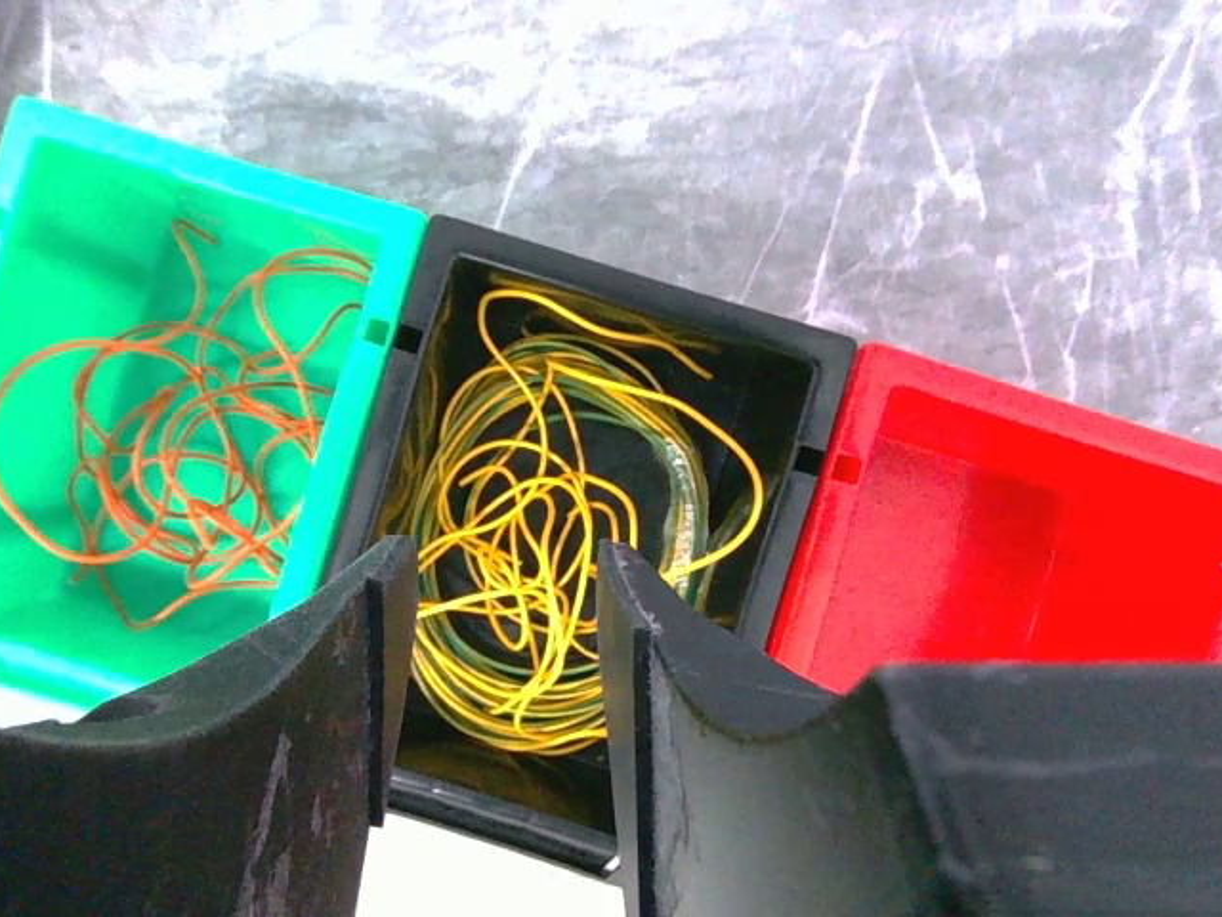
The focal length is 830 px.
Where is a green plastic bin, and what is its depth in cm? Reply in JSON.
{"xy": [75, 272], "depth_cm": 25.9}
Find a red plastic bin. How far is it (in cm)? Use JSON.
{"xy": [1032, 533], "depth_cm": 29.2}
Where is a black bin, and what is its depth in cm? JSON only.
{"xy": [526, 801], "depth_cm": 25.8}
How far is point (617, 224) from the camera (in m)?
0.302
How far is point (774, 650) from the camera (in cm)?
21.8
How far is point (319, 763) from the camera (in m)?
0.086
